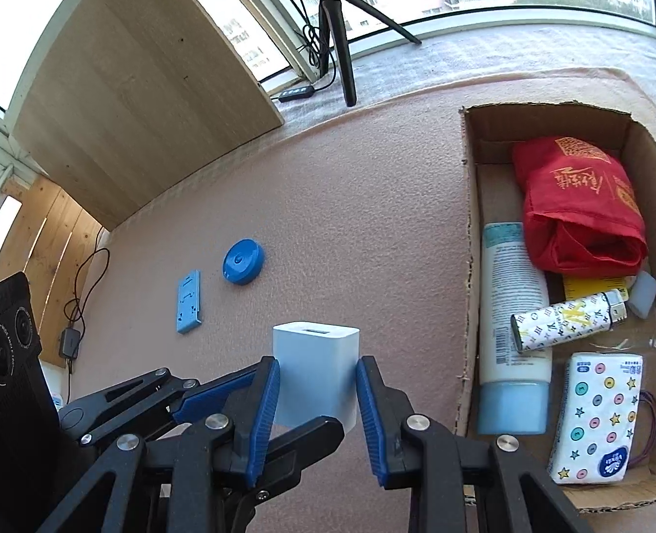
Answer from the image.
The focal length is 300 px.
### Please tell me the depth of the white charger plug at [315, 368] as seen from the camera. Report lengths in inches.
approximately 4.6 in

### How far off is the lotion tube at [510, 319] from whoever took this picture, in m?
approximately 0.144 m

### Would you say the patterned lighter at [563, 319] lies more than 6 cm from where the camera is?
yep

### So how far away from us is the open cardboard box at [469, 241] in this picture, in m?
approximately 0.152 m

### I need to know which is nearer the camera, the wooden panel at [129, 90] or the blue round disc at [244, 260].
the blue round disc

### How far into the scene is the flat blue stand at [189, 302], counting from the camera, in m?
approximately 0.330 m

